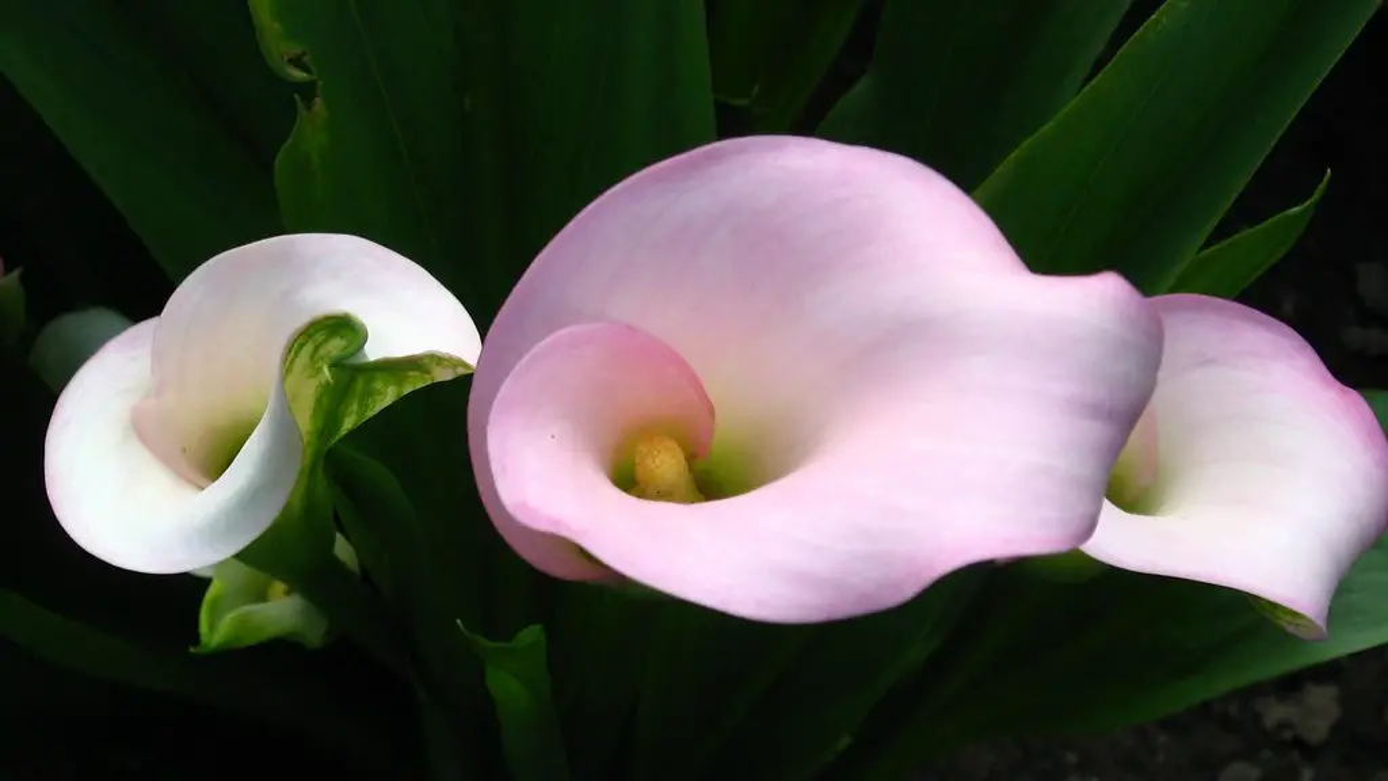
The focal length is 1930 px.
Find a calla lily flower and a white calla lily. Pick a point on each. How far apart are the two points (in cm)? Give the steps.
Calla lily flower: at (797, 387), depth ≈ 24.7 cm
White calla lily: at (228, 396), depth ≈ 26.8 cm
Offset across the image ≈ 7.8 cm
Depth offset = 26.8 − 24.7 = 2.1 cm
Total distance = √(offset across the image² + depth offset²) = √(7.8² + 2.1²) = 8.1 cm
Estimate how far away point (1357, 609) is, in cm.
34.1
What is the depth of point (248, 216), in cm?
38.6
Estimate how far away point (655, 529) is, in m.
0.214
